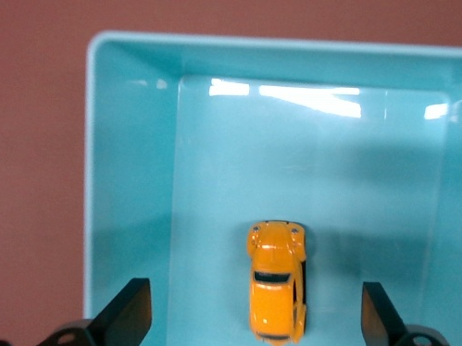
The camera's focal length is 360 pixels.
Please find the distance between the bin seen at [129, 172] and the gripper's fingertips. A rough figure will do.
Answer:
Around 15 cm
